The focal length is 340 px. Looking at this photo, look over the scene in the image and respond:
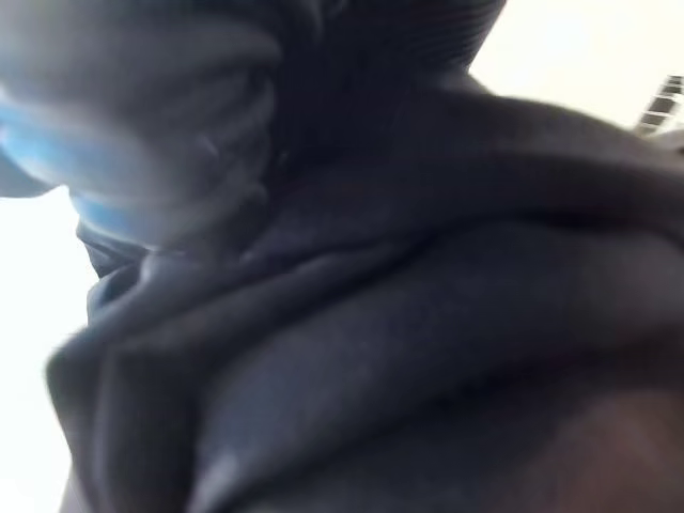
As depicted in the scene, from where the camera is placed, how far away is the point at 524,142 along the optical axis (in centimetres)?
7.3

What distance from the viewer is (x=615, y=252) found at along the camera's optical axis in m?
0.066

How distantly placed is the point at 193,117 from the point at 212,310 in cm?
4.2

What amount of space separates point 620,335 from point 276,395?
0.220 ft

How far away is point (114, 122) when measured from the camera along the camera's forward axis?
0.202 ft

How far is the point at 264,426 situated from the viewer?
0.068 meters

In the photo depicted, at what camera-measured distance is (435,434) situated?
6.1 cm

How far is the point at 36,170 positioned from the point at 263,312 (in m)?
0.057

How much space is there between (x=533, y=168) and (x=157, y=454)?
104 mm

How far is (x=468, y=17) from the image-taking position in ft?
0.218

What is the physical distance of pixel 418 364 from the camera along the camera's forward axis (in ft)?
0.215

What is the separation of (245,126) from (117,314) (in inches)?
2.17

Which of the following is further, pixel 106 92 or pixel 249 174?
pixel 249 174

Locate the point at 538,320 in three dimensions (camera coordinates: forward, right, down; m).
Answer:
(0.065, 0.041, 0.009)

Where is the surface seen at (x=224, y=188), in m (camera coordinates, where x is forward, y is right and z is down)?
(0.077, -0.023, -0.019)

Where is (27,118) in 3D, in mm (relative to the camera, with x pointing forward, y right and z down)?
(62, -56, -29)

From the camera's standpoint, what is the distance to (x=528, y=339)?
65 mm

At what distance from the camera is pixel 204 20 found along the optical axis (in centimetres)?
5.9
